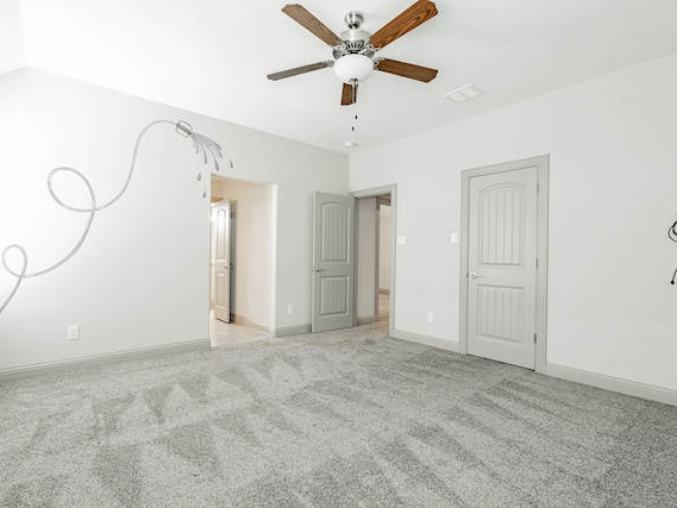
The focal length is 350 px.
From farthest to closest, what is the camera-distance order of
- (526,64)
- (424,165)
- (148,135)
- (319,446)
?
(424,165) → (148,135) → (526,64) → (319,446)

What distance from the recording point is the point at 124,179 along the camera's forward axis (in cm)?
351

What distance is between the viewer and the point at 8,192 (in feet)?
9.60

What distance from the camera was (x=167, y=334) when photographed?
150 inches

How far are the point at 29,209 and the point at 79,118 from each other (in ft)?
3.19

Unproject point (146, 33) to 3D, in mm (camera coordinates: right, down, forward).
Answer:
(-1427, -1636, 2550)

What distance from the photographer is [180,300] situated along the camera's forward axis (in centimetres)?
388

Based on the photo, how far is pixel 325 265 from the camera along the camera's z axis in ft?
16.8

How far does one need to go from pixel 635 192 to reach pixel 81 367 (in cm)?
524

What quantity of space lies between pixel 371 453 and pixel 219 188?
551 centimetres

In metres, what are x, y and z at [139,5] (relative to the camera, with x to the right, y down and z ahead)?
(-1.31, -1.64, 2.26)

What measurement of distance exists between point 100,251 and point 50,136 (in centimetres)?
112

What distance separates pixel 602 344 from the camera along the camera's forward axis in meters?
3.13

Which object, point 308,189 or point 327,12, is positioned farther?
point 308,189

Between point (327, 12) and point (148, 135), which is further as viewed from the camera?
point (148, 135)

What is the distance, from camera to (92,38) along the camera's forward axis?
2.62 m

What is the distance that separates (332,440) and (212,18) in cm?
292

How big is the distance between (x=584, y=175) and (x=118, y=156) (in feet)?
14.8

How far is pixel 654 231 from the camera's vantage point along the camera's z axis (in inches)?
114

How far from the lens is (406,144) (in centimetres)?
479

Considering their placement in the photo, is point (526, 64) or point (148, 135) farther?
point (148, 135)

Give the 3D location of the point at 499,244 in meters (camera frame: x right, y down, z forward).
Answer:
(1.76, -0.10, 3.85)

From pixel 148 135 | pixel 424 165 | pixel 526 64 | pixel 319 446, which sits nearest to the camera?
pixel 319 446
